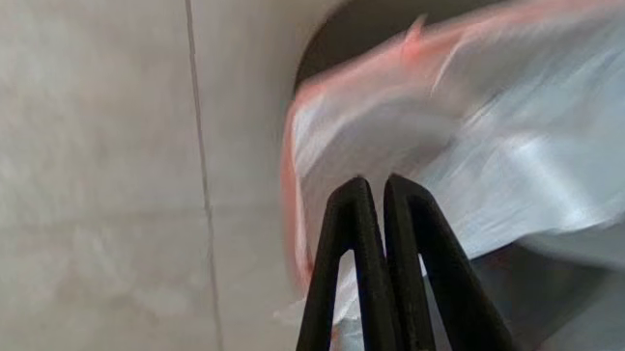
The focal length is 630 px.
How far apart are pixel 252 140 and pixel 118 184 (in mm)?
112

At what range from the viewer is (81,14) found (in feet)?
1.453

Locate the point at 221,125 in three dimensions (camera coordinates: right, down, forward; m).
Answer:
(-0.071, -0.038, 0.497)

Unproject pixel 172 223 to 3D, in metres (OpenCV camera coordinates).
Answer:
(-0.117, 0.041, 0.526)

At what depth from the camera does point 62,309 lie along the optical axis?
54.0cm

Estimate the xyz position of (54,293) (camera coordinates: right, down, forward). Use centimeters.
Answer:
(-22.0, 10.2, 53.2)

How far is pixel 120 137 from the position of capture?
485 mm

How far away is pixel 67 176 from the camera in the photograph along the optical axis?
49.0 centimetres

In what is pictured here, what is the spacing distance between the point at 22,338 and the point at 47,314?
0.112 ft

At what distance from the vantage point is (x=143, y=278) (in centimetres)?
54.3

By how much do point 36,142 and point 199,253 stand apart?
0.517ft

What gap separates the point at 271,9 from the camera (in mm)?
465

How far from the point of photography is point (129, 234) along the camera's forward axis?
523mm

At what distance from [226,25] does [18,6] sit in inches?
5.43

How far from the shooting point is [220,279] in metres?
0.559

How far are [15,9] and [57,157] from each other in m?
0.110

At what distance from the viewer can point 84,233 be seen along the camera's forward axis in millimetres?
514
